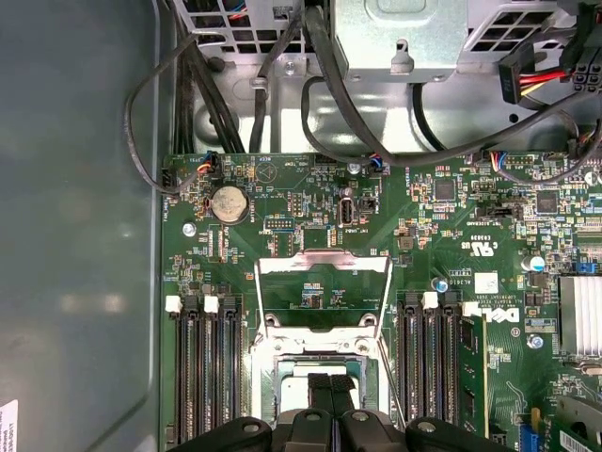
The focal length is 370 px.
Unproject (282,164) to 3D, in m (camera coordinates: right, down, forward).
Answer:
(-0.010, -0.039, 0.215)

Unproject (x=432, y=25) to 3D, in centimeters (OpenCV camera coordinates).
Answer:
(4.8, -7.4, 13.4)

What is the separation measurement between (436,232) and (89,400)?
0.611 feet

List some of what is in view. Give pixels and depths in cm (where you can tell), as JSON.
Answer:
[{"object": "cpu cover", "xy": [324, 261]}, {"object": "green motherboard", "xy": [423, 236], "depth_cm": 21.1}]

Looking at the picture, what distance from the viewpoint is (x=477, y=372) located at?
18.1 centimetres

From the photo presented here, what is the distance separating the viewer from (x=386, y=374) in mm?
205

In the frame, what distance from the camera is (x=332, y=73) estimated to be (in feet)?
0.474

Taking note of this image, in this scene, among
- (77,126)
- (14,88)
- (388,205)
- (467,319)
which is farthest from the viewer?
(388,205)

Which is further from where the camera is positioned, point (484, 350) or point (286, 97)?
point (286, 97)

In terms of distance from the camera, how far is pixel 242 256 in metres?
0.212

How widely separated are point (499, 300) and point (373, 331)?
2.92 inches

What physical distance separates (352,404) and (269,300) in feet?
0.324

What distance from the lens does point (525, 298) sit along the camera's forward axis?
0.682ft

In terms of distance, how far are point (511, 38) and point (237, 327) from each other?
222 millimetres

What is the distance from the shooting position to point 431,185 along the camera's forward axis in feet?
0.697

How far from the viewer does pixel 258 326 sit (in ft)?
0.687

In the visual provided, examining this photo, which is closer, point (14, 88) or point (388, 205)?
point (14, 88)

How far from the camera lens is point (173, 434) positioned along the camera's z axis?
0.674 feet
